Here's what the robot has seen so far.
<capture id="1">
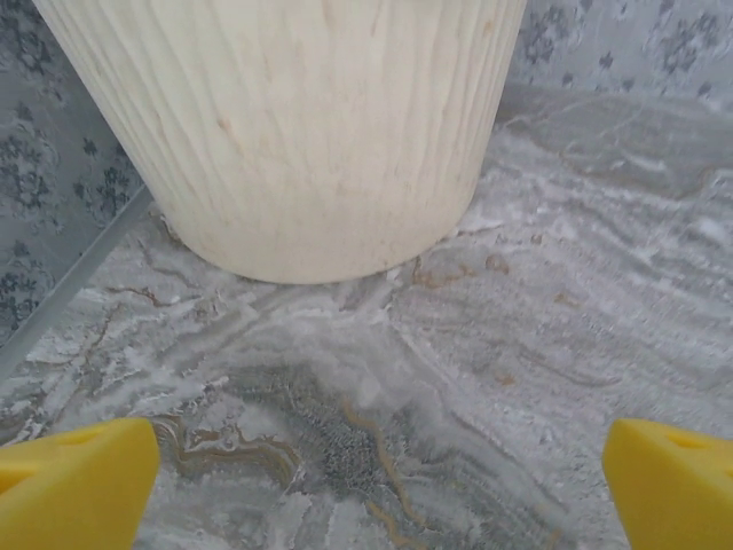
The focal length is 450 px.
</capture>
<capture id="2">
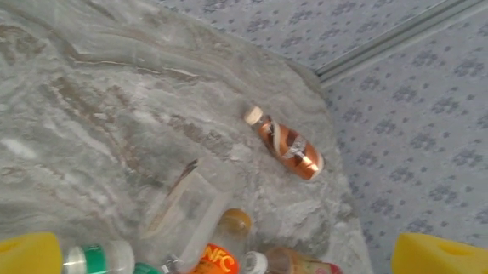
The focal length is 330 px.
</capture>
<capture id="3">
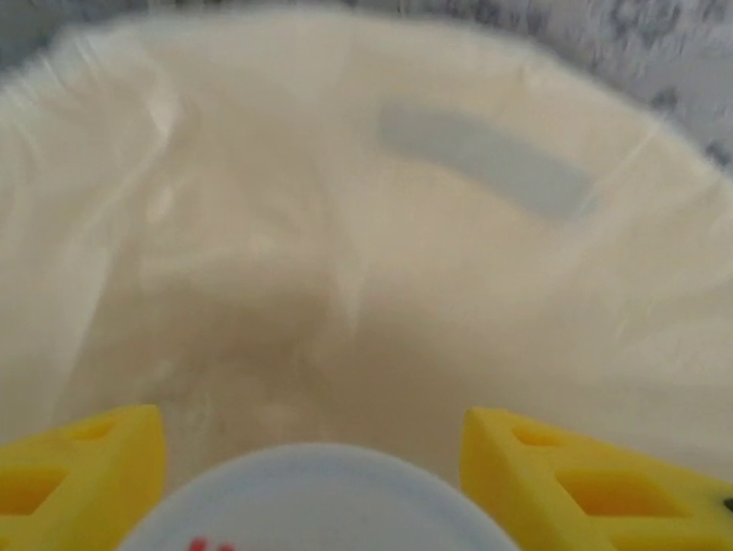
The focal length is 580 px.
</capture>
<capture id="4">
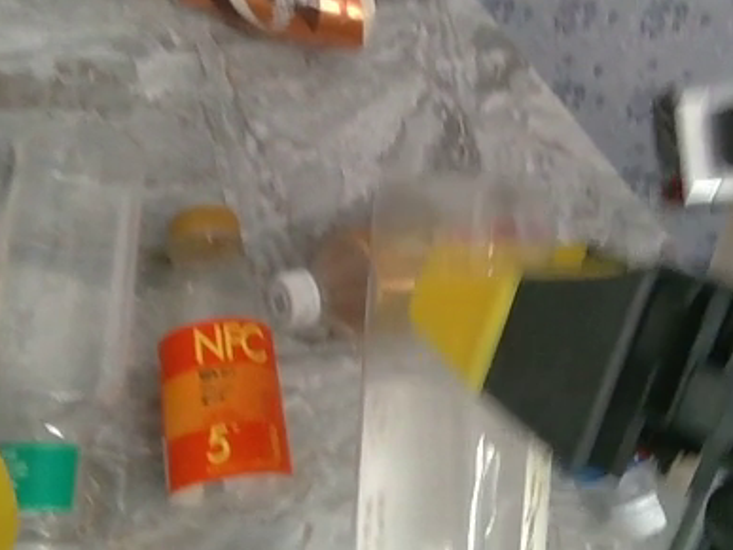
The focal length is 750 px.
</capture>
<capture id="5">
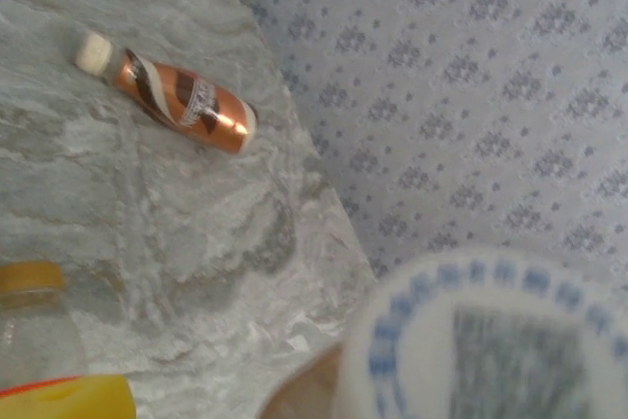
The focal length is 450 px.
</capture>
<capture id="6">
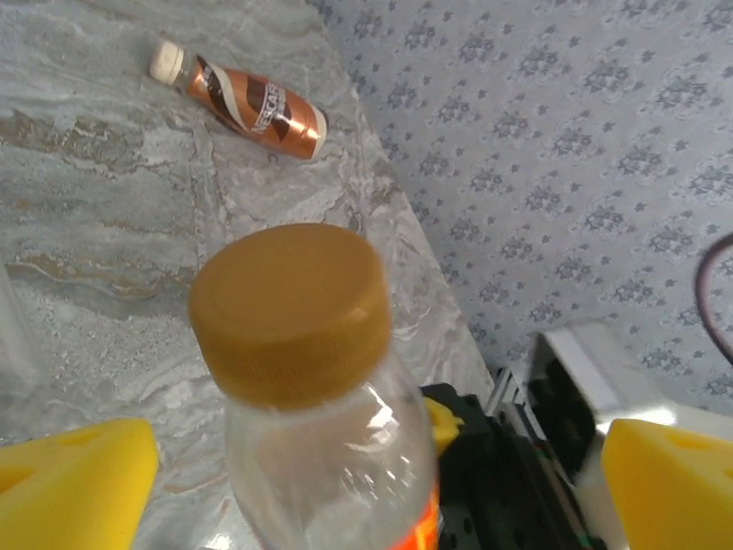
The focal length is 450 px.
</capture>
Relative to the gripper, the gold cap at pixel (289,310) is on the left.
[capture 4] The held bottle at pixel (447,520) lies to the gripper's right.
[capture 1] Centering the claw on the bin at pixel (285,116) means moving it 3 centimeters left and 5 centimeters up.
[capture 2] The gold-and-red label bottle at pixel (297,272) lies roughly 39 centimeters from the fingertips.
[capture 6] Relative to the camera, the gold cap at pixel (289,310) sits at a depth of 8 centimeters.
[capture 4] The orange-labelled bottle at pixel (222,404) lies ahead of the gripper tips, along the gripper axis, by 20 centimeters.
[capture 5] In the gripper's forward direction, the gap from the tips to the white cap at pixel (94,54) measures 32 centimeters.
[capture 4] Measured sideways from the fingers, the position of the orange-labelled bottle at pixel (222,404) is 7 centimeters left.
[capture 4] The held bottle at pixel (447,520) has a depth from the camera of 25 centimeters.
